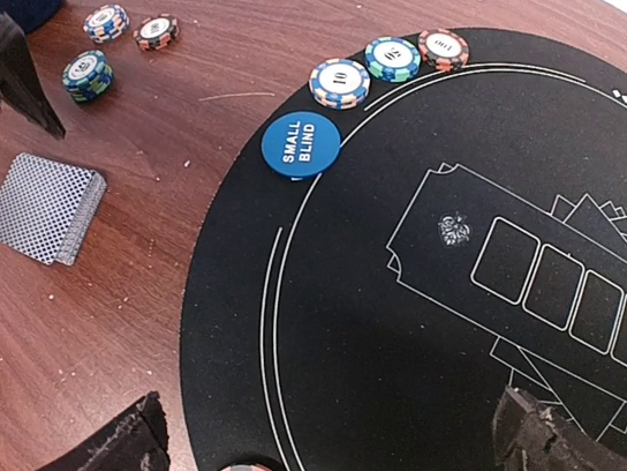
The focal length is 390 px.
Input: Camera-to-blue disc near 301,143 range in inches? No need to be exact.
Output: That's 9 inches.
Input: Is the target, the blue disc near 301,143, left or right of where the fingers are?
Output: It's left for the blue disc near 301,143.
Input: For the tool to point directly at the blue disc near 301,143, does it move up or down in the camera picture?
Output: Shift up, then it points at the blue disc near 301,143.
